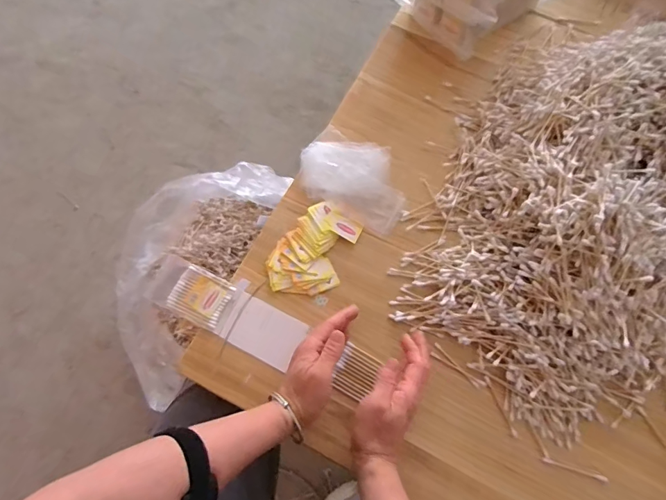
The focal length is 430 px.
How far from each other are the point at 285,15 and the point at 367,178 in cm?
78.5

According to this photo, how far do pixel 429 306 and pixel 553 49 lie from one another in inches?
18.29

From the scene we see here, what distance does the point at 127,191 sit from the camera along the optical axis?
40.97 inches

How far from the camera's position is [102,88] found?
44.05 inches

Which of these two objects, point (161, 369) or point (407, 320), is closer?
point (407, 320)

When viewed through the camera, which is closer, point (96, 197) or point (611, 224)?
point (611, 224)

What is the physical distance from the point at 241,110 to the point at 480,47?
2.219 ft

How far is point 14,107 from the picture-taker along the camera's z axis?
1.032m

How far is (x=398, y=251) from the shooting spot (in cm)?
55.7

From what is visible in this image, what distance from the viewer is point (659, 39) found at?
1.933 feet

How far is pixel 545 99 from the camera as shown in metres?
0.563

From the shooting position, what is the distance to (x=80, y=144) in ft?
3.667

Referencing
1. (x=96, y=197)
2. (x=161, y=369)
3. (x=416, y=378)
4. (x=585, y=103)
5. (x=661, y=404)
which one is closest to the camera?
(x=416, y=378)

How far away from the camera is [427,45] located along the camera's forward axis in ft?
2.168

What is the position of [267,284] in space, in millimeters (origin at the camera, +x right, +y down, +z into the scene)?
(-82, 43, 529)

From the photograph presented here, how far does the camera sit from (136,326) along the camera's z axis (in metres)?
0.866

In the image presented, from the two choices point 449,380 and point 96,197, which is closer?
point 449,380

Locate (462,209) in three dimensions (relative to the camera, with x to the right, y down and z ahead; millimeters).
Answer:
(171, -54, 573)

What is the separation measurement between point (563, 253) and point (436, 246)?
5.56 inches

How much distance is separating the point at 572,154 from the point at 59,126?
3.835 feet

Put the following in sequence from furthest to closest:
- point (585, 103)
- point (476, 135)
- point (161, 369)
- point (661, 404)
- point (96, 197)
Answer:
point (96, 197) > point (161, 369) > point (476, 135) > point (585, 103) > point (661, 404)

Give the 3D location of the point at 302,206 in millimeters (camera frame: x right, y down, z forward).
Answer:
(-40, -57, 562)

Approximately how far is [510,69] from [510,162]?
20.1cm
